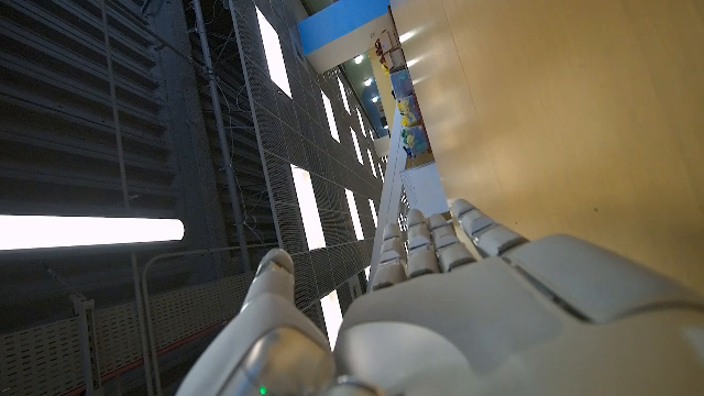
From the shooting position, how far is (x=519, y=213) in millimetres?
361

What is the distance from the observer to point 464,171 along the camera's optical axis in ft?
2.227

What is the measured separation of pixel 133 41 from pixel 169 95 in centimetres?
71.2

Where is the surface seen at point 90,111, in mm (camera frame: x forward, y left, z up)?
(2643, 2841, 982)

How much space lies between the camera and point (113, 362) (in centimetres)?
144.9

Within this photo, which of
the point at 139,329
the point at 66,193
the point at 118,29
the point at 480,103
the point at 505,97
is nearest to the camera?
the point at 505,97

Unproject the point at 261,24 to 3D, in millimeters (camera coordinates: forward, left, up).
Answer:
(4115, 1555, 2875)

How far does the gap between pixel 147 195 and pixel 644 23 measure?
402.6 cm

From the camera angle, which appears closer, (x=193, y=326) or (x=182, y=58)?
(x=193, y=326)

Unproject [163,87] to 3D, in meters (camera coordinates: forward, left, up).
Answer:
(3.495, 2.721, 1.617)

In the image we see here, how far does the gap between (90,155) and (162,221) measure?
5.753ft

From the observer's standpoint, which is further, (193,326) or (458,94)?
(193,326)

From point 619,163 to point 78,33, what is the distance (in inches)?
174.27

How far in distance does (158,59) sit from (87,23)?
771mm

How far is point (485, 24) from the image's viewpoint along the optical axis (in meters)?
0.321

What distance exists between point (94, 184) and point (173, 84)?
5.581ft

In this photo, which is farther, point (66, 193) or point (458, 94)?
point (66, 193)

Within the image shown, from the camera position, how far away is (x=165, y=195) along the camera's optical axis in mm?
3256

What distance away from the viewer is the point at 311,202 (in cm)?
427.3

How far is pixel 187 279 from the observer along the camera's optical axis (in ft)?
9.528

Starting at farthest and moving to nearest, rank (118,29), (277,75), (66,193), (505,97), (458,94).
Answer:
(277,75), (118,29), (66,193), (458,94), (505,97)

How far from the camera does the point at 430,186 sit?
210.62 inches

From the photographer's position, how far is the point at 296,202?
147.22 inches
